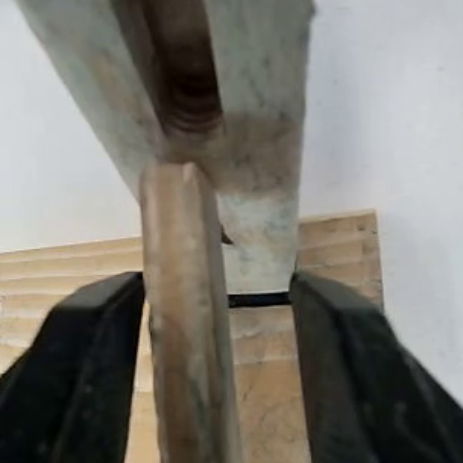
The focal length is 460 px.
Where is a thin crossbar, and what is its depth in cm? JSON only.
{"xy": [187, 252], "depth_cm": 7.7}
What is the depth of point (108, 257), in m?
0.17
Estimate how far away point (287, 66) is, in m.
0.06
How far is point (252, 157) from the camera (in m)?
0.08
